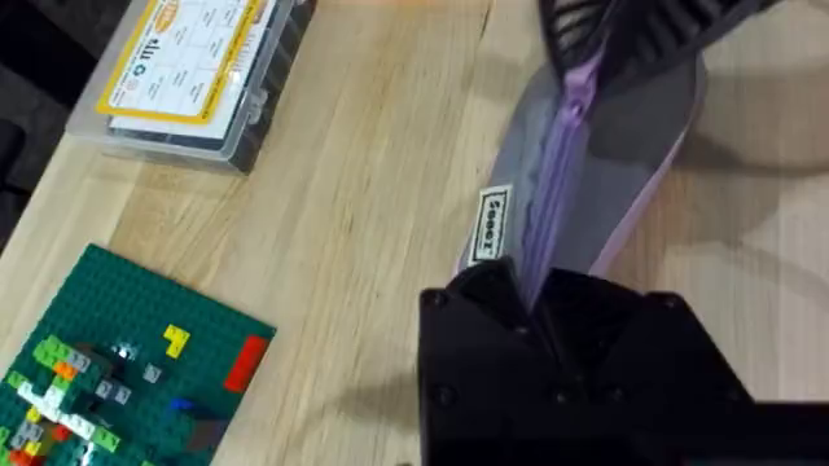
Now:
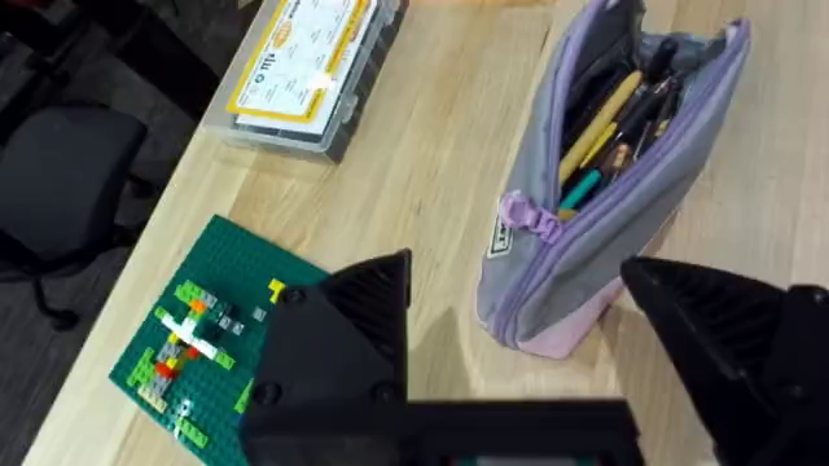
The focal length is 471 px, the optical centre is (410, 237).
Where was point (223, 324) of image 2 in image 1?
[101, 391]
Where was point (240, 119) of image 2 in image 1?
[115, 122]
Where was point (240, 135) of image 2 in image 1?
[117, 142]
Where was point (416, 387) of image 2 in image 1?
[361, 453]
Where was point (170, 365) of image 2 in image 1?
[31, 451]
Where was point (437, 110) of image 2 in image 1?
[365, 106]
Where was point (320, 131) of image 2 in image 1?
[221, 135]
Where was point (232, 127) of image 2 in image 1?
[106, 132]
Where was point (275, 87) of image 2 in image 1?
[159, 81]
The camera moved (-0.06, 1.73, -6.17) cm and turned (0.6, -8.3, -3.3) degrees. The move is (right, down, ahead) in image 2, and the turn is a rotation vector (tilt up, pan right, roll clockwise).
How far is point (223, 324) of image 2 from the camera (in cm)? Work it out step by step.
Same point in image 1: (101, 391)
Lens distortion: small
With the camera's turn undone = (101, 391) rotated by (-0.6, 8.3, 3.3) degrees = (182, 369)
Shift in y = 369 - 324 = 45 px
Pixels from centre = 369 - 237 = 132 px
Depth = (focal length * move down - pixels from centre * move ahead) / shift = (471 * 1.73 - 132 * (-6.17)) / 45 = (814.83 - (-814.44)) / 45 = 1629.27 / 45 = 36.2 cm
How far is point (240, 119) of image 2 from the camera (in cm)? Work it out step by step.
Same point in image 1: (115, 122)
Lens distortion: small
With the camera's turn undone = (115, 122) rotated by (-0.6, 8.3, 3.3) degrees = (209, 122)
Shift in x = 209 - 240 = -31 px
Pixels from centre = 209 - 410 = -201 px
Depth = (focal length * move right - pixels from centre * move ahead) / shift = (471 * (-0.06) - (-201) * (-6.17)) / (-31) = (-28.26 - 1240.17) / (-31) = -1268.43 / (-31) = 40.9 cm
